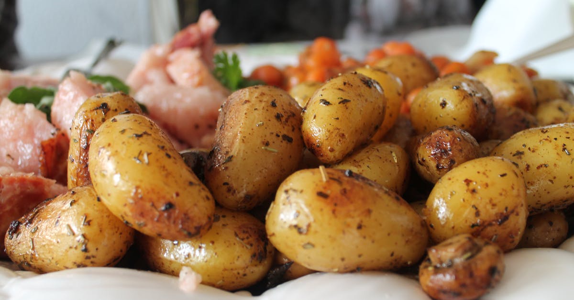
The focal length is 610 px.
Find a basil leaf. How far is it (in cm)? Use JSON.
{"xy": [109, 83], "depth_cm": 30.1}
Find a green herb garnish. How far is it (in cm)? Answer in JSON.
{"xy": [34, 97], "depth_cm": 29.0}
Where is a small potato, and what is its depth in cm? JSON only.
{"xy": [343, 223], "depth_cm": 17.5}
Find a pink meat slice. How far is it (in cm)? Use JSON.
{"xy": [71, 99], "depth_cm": 25.3}
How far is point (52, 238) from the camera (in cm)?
18.9
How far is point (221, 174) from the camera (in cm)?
19.5
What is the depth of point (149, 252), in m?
0.193
